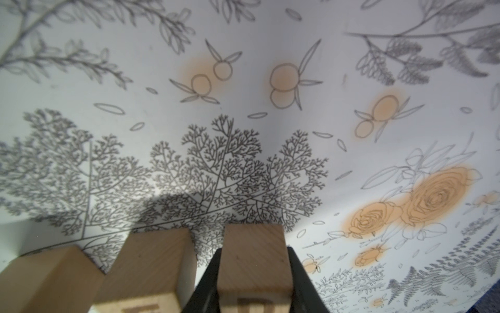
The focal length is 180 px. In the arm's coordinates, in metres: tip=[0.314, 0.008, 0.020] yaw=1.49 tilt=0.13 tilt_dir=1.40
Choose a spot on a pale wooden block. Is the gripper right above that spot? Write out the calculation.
Pale wooden block: pixel (254, 279)
Spot straight below the gripper: (251, 242)
Gap right in the image ≈ -0.002 m
Gap up in the image ≈ 0.017 m (measured parallel to the ground, though from here the point appears below the landing spot)
Image right, in the arm's axes = (cos(yaw), sin(yaw)) = (cos(1.49), sin(1.49)) = (0.081, 0.997)
Image up, in the arm's axes = (-sin(yaw), cos(yaw)) = (-0.997, 0.081)
Move = gap right × image right + gap up × image up = -0.002 × (0.081, 0.997) + 0.017 × (-0.997, 0.081) = (-0.017, -0.001) m
New position = tip + move = (0.314, 0.008) + (-0.017, -0.001) = (0.297, 0.007) m
Length of the move = √((-0.017)² + (-0.001)²) = 0.017 m
Lined up (within 0.02 m)? 0.017 < 0.02, so yes
